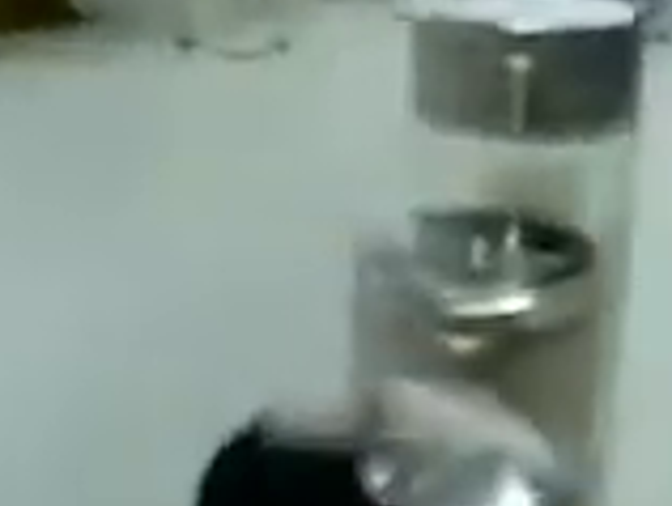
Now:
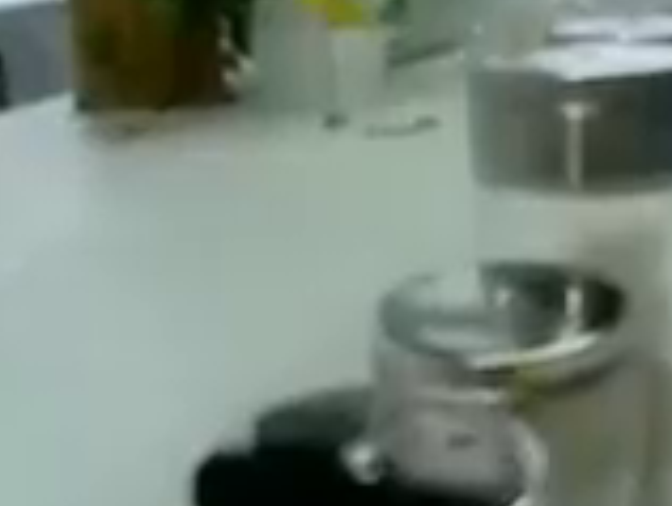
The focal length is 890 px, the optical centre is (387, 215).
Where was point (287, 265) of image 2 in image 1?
[160, 195]
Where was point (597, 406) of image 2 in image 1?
[564, 357]
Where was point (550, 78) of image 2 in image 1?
[493, 29]
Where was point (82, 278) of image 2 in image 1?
out of view
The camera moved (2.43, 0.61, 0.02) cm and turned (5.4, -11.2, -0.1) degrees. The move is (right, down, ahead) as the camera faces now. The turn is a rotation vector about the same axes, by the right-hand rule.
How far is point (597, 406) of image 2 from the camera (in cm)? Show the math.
Match in image 1: (564, 357)
Lens distortion: too large to triangulate
Estimated depth ≈ 13.6 cm
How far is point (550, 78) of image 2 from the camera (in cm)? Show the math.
Match in image 1: (493, 29)
Lens distortion: small
Without the rotation = (493, 29) rotated by (-5.4, 11.2, 0.1) degrees = (673, 110)
Disparity in x = 673 − 550 = 123 px
Pixels from centre = 673 − 387 = 286 px
Depth = (focal length × move right − pixels from centre × move ahead) / disparity = (890 × 2.43 − 286 × 0.02) / 123 = (2162.7 − 5.72) / 123 = 2156.98 / 123 = 17.5 cm
